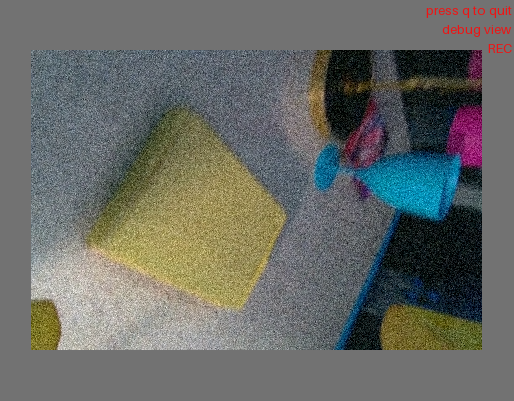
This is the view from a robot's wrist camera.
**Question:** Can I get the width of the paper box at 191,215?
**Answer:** 135 millimetres

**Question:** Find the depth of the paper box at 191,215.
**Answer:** 291 millimetres

